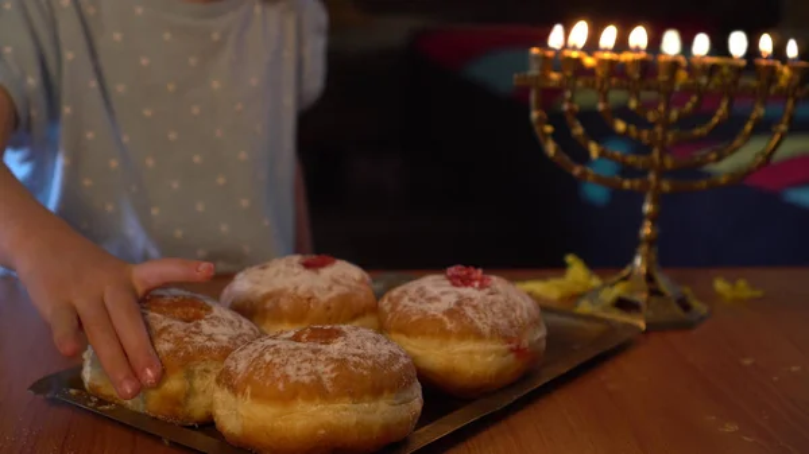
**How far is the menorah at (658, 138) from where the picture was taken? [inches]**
about 32.7 inches

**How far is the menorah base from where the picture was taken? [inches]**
about 31.4 inches

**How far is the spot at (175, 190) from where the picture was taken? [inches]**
about 38.3 inches

